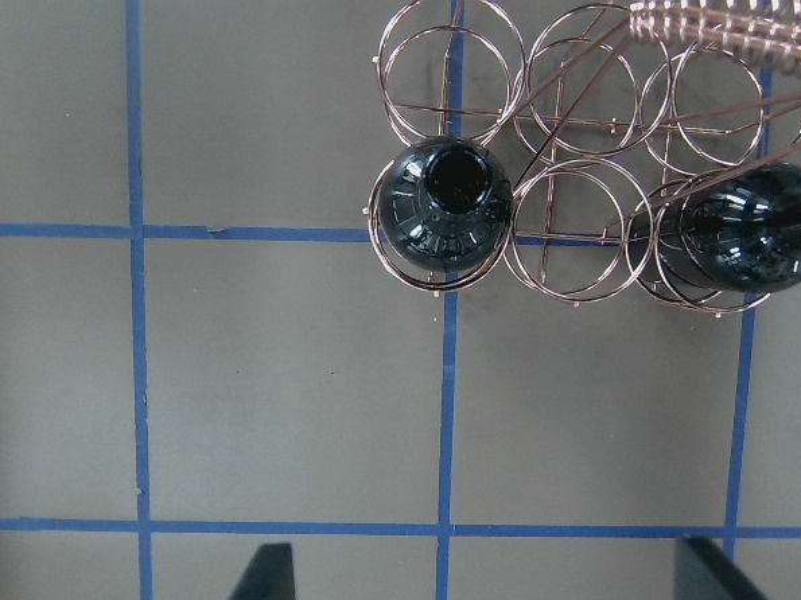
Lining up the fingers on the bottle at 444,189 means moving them 1 centimeter left and 10 centimeters up.
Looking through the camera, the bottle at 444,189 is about 23 centimeters away.
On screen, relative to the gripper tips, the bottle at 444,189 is higher.
